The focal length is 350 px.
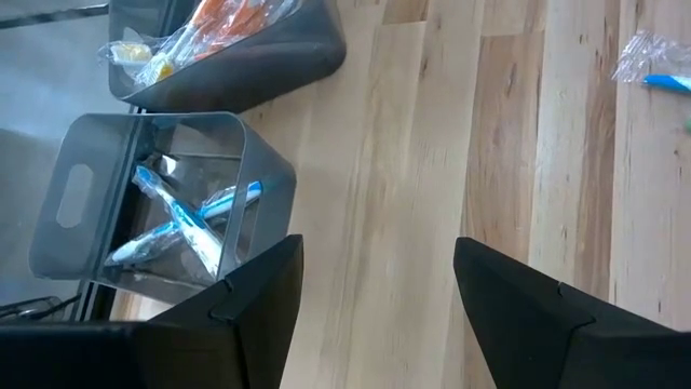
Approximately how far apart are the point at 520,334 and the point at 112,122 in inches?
13.97

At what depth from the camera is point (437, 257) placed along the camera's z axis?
0.245m

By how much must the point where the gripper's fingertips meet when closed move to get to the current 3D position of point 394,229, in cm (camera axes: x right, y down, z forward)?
(2.4, 0.4, 15.1)

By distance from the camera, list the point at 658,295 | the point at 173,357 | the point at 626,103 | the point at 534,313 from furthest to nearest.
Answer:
the point at 626,103 → the point at 658,295 → the point at 534,313 → the point at 173,357

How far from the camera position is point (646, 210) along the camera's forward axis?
0.682ft

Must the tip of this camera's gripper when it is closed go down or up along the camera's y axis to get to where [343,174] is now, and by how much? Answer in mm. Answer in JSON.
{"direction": "up", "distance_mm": 38}

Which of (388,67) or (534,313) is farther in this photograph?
(388,67)

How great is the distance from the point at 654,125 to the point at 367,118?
192 mm

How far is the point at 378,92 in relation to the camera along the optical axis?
11.48 inches

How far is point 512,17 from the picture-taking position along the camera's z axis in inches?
10.40

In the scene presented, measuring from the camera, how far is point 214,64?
27.2 centimetres

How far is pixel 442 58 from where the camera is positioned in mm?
278

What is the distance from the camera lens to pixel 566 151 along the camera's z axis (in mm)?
231

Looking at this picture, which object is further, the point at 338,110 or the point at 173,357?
the point at 338,110

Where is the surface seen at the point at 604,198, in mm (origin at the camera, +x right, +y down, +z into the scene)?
(160, 0, 217)

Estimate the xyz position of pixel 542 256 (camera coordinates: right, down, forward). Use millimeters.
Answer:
(124, 37, 222)

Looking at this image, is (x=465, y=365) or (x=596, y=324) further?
(x=465, y=365)

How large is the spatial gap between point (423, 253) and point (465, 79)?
136 mm

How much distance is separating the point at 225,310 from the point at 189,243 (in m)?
0.250

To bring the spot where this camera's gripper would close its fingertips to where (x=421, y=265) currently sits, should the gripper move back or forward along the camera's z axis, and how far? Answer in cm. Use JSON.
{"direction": "forward", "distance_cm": 13.8}

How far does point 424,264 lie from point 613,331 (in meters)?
0.193

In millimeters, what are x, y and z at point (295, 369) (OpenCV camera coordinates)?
(-40, 130, 264)

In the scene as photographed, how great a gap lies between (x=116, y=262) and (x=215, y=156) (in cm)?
13.3

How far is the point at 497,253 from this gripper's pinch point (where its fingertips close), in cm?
3.4

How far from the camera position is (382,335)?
0.810ft

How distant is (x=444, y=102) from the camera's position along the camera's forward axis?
26.9cm

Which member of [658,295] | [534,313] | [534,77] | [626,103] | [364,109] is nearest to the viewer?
[534,313]
